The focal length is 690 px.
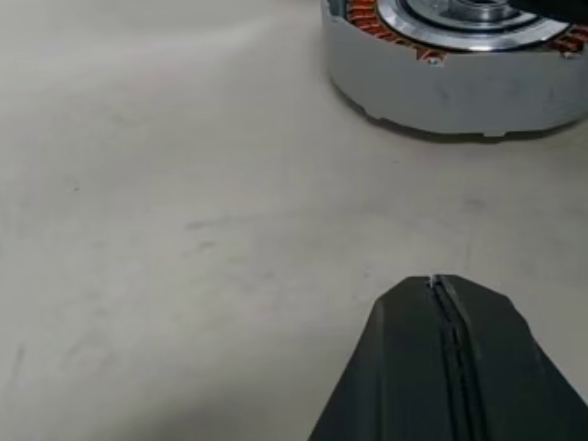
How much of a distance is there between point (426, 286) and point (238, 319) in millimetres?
70

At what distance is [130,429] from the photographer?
0.434 ft

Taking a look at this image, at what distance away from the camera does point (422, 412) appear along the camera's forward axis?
64 millimetres

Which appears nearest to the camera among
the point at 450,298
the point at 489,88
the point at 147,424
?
the point at 450,298

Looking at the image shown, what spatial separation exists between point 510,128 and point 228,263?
8.3 centimetres

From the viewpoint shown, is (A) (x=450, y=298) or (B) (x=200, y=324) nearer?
(A) (x=450, y=298)

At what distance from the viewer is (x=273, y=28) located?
249 millimetres

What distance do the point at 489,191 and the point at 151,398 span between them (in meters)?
0.097

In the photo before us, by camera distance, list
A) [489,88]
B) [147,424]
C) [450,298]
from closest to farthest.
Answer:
[450,298], [147,424], [489,88]

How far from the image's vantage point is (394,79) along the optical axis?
0.184m

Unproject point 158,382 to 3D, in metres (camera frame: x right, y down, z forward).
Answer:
(-0.027, 0.032, 0.141)

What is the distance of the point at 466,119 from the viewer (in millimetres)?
182

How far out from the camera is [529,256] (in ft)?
0.514

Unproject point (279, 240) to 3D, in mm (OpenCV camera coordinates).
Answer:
(-3, 5, 169)

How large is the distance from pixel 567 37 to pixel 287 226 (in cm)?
9.1

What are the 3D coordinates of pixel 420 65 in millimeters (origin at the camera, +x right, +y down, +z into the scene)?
(33, -40, 177)

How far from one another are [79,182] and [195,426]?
0.087 meters

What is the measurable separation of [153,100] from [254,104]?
0.103 feet

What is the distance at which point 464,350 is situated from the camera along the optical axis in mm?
72

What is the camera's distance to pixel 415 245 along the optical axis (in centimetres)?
16.3

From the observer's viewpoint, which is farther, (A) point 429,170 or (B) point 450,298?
(A) point 429,170

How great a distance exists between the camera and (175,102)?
0.218 meters

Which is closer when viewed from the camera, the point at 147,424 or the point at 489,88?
the point at 147,424
